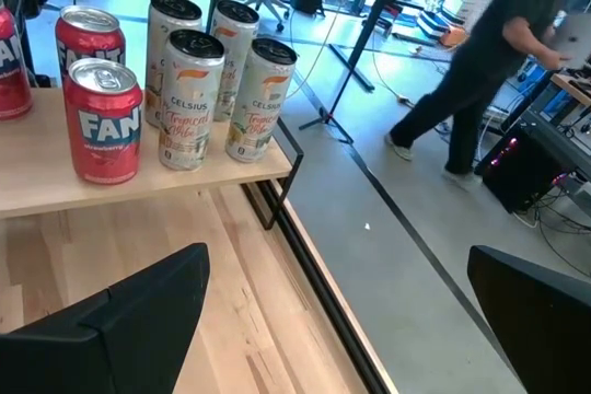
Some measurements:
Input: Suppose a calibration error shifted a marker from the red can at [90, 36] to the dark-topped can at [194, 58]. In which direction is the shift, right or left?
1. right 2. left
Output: 1
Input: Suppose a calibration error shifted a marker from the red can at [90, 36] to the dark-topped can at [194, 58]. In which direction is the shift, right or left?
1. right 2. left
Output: 1
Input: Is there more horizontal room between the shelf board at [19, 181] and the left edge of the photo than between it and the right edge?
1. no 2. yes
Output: 1
